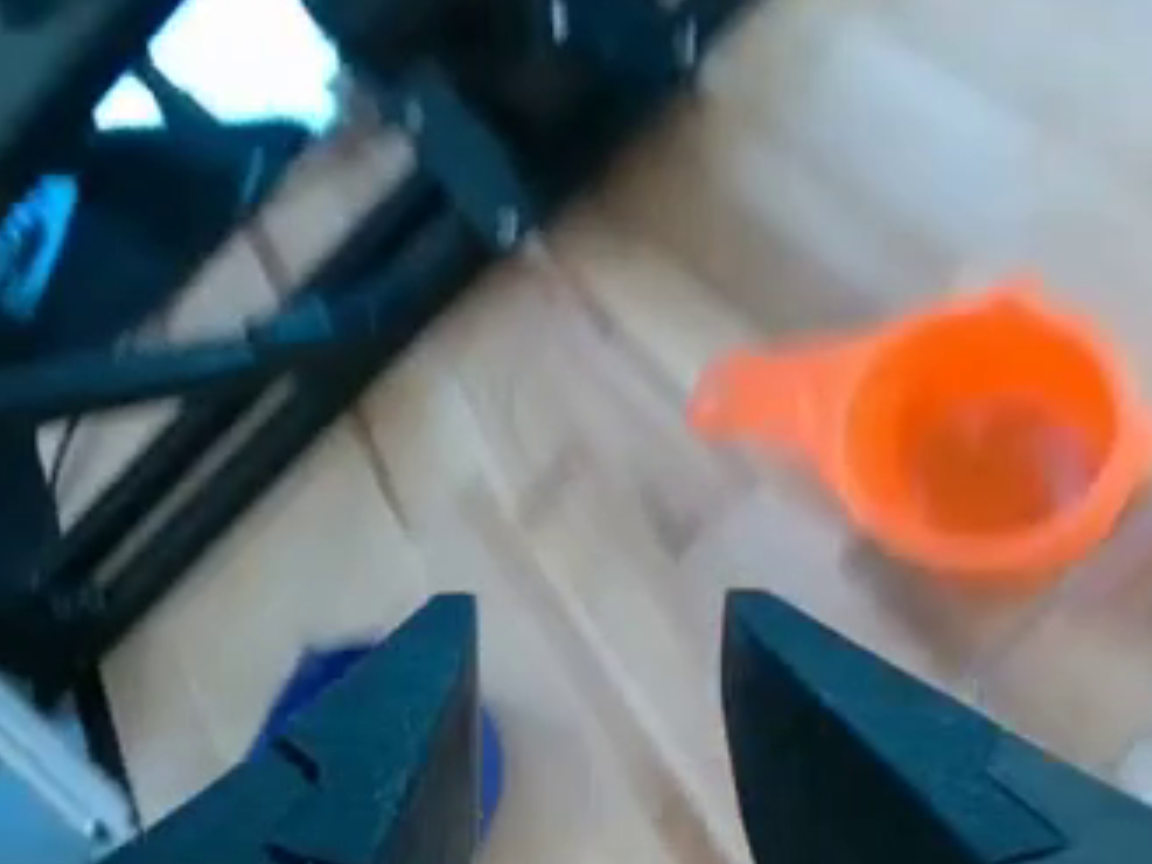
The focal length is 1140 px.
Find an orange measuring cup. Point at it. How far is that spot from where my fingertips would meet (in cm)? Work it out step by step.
Where the fingertips would meet: pixel (615, 638), depth ≈ 10.9 cm
Orange measuring cup: pixel (968, 425), depth ≈ 35.7 cm
Ahead = object depth − fingertip depth = 35.7 − 10.9 = 24.8 cm
Right of the fingertips ≈ 13.5 cm
Down from the fingertips ≈ -2.5 cm
Total distance = √(ahead² + right² + down²) = √(24.8² + 13.5² + (-2.5)²) = 28.3 cm
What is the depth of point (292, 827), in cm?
6.2
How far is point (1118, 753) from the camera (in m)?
0.312
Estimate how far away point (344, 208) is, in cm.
60.5
